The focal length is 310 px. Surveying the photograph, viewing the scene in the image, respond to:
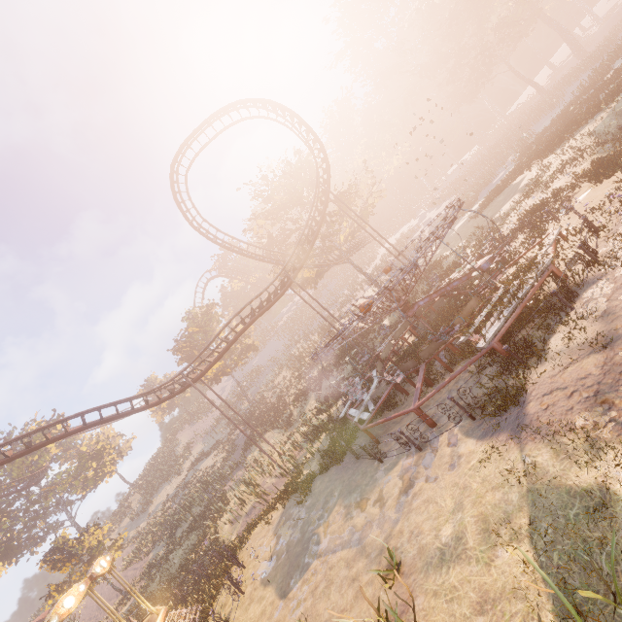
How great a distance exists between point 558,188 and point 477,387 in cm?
1500

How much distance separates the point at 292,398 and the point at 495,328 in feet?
92.3

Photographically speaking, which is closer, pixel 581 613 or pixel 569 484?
pixel 581 613

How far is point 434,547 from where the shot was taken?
21.1 ft

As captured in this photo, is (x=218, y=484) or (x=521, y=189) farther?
(x=218, y=484)

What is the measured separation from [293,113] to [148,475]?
59.0 m

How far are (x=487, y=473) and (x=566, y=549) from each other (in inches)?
85.1

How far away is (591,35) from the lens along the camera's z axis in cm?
6525

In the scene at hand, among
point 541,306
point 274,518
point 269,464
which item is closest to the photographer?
point 541,306

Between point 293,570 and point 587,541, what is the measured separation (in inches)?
372

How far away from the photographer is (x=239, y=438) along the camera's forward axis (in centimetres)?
3762

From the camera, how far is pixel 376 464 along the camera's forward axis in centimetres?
1139

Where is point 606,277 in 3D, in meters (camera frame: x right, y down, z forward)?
(7.76, -0.88, 8.16)

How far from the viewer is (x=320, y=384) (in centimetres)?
2897

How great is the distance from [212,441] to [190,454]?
6423 millimetres

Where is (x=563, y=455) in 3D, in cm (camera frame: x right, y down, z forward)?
(457, 261, 563)

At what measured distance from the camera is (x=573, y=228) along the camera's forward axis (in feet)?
37.6

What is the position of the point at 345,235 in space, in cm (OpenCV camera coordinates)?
(473, -1032, 4259)

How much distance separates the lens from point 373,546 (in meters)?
8.16

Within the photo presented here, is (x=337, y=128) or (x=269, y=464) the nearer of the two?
(x=269, y=464)

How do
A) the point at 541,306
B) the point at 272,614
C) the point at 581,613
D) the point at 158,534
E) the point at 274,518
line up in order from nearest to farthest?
the point at 581,613
the point at 541,306
the point at 272,614
the point at 274,518
the point at 158,534

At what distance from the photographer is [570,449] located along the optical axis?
18.4ft

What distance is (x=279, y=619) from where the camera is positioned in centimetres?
911
